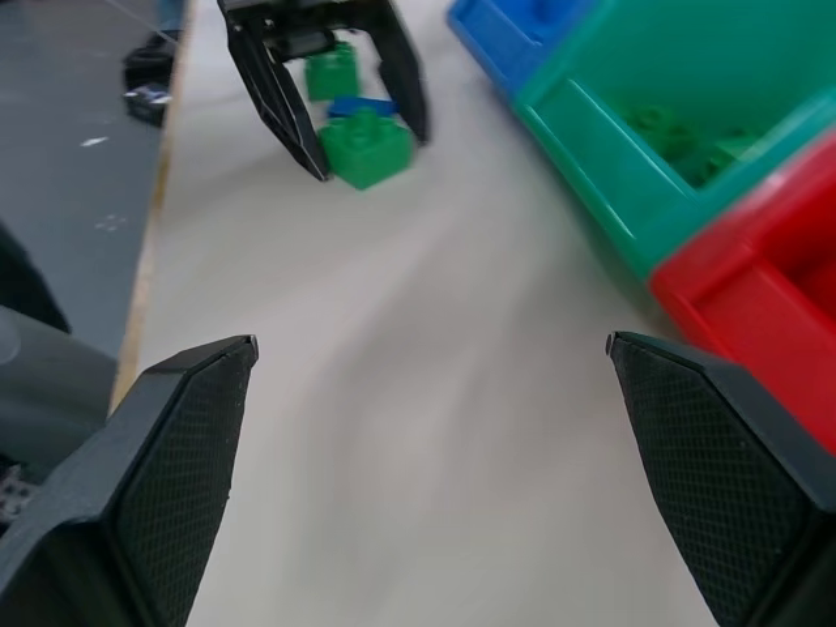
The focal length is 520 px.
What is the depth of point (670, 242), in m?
0.166
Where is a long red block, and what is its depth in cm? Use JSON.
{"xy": [747, 290], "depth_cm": 14.3}
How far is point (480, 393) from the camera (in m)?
0.166
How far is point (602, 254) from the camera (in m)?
0.205
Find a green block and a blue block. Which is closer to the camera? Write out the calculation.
Green block: at (367, 146), depth: about 23.3 cm
Blue block: at (346, 105), depth: about 26.3 cm
Compare the depths: 23.3 < 26.3
Closer: green block
